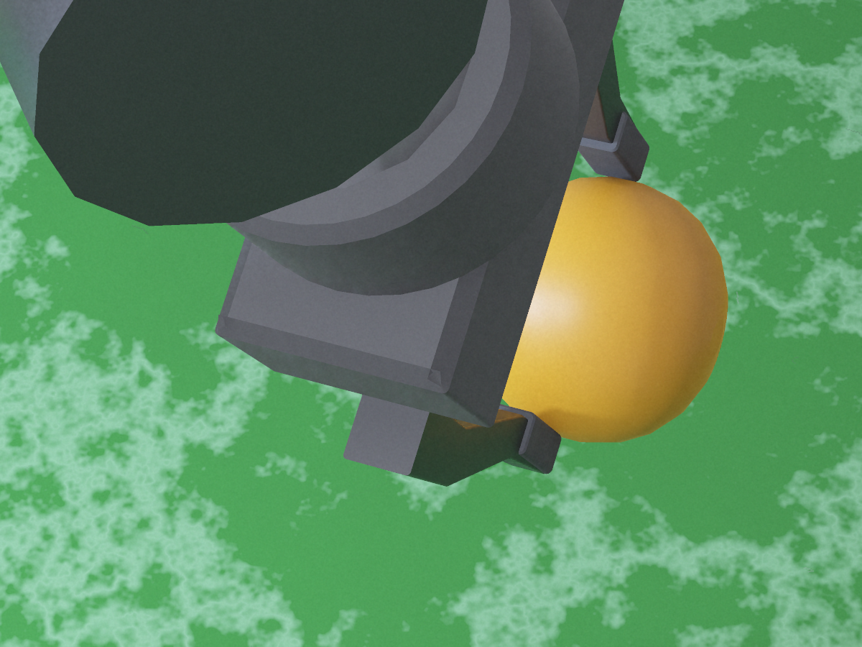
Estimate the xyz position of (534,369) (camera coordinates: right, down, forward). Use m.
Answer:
(0.025, 0.011, 0.591)

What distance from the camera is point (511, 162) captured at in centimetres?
44.5

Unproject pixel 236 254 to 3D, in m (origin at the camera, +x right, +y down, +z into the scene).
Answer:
(-0.067, -0.024, 0.854)

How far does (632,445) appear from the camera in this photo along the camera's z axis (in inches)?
31.64

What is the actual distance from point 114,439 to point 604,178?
0.260 meters

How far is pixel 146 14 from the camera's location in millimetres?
344

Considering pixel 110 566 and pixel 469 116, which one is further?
pixel 110 566

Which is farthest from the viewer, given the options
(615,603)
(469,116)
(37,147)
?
(37,147)

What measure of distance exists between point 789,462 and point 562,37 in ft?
1.180

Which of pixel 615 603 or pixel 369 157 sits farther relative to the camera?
pixel 615 603

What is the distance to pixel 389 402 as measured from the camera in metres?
0.517

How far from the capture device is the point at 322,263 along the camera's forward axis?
0.453 metres

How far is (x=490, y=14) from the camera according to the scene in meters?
0.438

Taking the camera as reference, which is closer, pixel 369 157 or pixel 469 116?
pixel 369 157

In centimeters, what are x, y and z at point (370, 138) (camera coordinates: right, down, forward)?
(-0.9, -2.9, 38.5)

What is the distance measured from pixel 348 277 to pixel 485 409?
0.048 m

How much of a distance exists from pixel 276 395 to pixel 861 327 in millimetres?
196

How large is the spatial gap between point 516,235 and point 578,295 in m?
0.119

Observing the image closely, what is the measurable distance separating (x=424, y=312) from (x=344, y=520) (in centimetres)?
32.6

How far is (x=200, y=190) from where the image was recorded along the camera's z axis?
0.378m

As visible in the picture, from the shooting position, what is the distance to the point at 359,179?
43.7cm

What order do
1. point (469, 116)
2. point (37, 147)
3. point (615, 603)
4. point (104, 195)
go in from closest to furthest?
point (104, 195) < point (469, 116) < point (615, 603) < point (37, 147)

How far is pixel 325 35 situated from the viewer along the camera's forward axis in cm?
36.3
